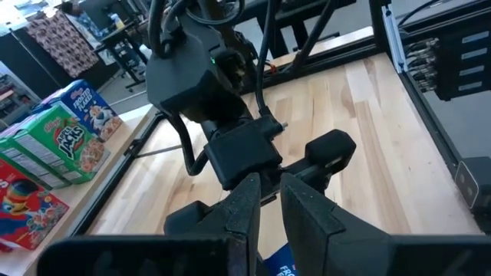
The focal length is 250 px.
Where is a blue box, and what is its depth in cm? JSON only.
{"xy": [80, 100], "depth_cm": 50.6}
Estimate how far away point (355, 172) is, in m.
0.391
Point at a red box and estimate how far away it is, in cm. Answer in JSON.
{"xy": [33, 210], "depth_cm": 35.0}
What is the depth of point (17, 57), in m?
4.416
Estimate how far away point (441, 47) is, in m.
0.561
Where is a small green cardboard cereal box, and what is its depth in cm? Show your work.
Position in the image: (57, 139)
Opposite edges: (50, 160), (79, 123)
Size in pixels = √((79 - 50)² + (160 - 123)²) = 47 px
Actual size ≈ 7.6 cm
Depth = focal length · actual size / size in pixels = 250 · 7.6 / 47 = 40.4 cm
